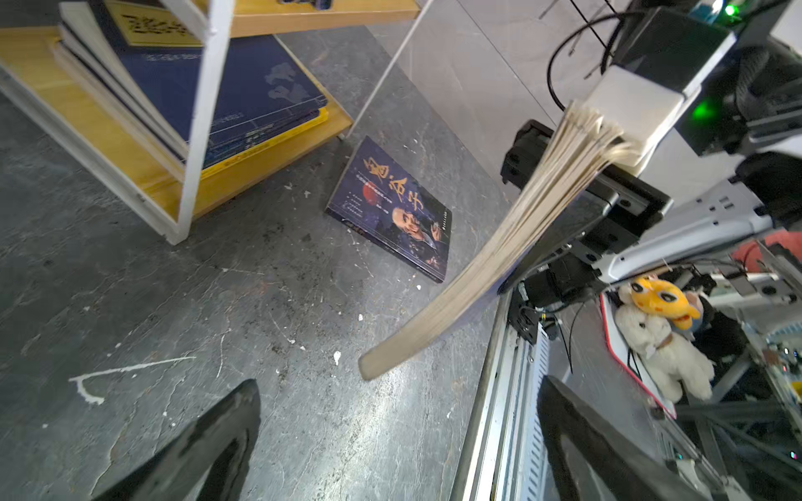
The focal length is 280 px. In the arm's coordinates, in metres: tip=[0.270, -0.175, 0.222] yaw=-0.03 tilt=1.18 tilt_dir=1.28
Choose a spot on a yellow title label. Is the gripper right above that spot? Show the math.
Yellow title label: pixel (148, 25)
Going straight down, the gripper lands at: (264, 438)
Offset right in the picture ≈ -0.185 m
Offset up in the picture ≈ 0.262 m
Picture right, in the arm's axes = (cos(yaw), sin(yaw)) = (cos(-0.03), sin(-0.03)) = (1.000, -0.030)
Picture up, in the arm's axes = (-sin(yaw), cos(yaw)) = (0.030, 1.000)
Move = offset right · picture right + offset up · picture up = -0.185 · (1.000, -0.030) + 0.262 · (0.030, 1.000) = (-0.177, 0.268) m
Target = tip + move = (0.270, -0.175) + (-0.177, 0.268) = (0.093, 0.093) m
Distance to move = √((-0.177)² + 0.268²) = 0.321 m
Lined up (within 0.02 m)? 0.321 ≥ 0.02, so no
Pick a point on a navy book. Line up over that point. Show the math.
Navy book: pixel (382, 204)
Going straight down, the gripper lands at: (264, 438)
Offset right in the picture ≈ 0.096 m
Offset up in the picture ≈ 0.283 m
Picture right, in the arm's axes = (cos(yaw), sin(yaw)) = (cos(-0.03), sin(-0.03)) = (1.000, -0.030)
Picture up, in the arm's axes = (-sin(yaw), cos(yaw)) = (0.030, 1.000)
Move = offset right · picture right + offset up · picture up = 0.096 · (1.000, -0.030) + 0.283 · (0.030, 1.000) = (0.104, 0.280) m
Target = tip + move = (0.270, -0.175) + (0.104, 0.280) = (0.374, 0.105) m
Distance to move = √(0.104² + 0.280²) = 0.299 m
Lined up to begin with (within 0.02 m)? 0.299 ≥ 0.02, so no
